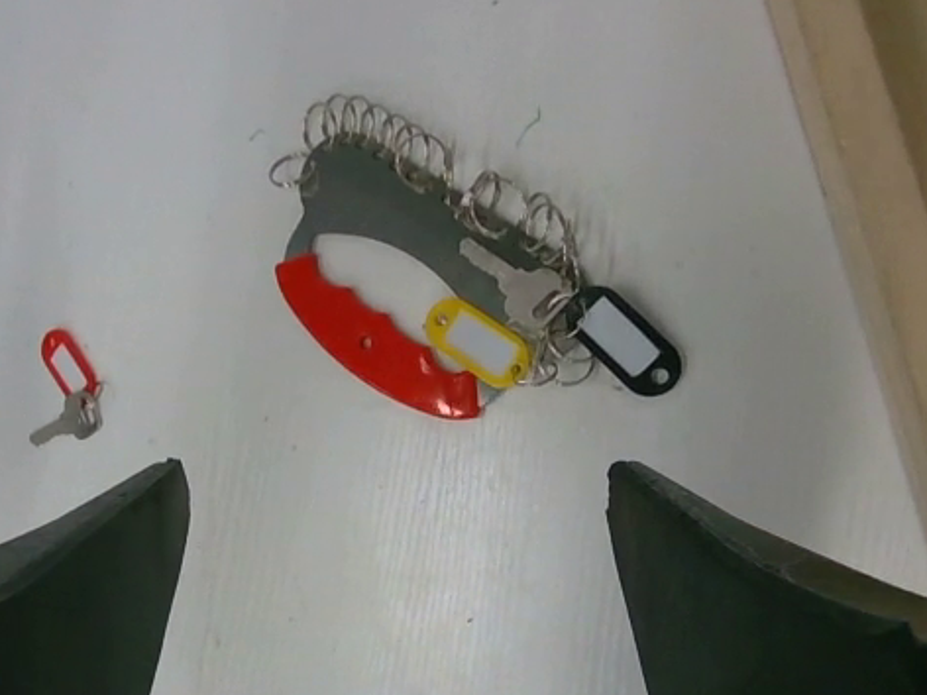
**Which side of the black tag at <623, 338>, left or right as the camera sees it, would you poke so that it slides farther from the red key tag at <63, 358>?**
left

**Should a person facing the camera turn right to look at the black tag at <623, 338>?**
no

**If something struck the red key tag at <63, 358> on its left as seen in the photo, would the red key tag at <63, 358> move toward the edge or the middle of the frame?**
the middle

